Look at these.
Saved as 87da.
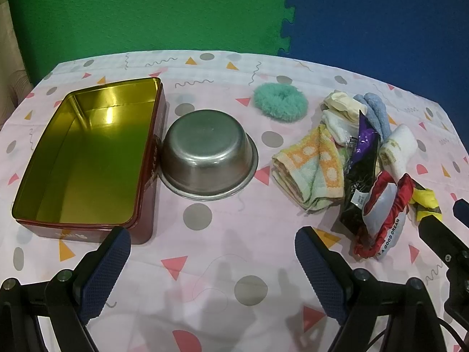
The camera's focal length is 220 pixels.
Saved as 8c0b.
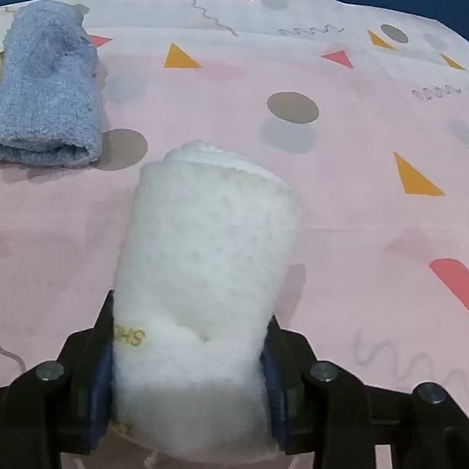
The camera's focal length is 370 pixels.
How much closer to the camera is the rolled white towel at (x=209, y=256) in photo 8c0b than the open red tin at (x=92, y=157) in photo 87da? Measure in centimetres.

19.5 centimeters

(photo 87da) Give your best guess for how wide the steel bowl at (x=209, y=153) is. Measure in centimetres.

12.2 centimeters

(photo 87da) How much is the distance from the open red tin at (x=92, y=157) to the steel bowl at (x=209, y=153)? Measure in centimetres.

17.5 centimeters

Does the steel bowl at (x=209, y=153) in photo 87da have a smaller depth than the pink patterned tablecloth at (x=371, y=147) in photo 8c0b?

No

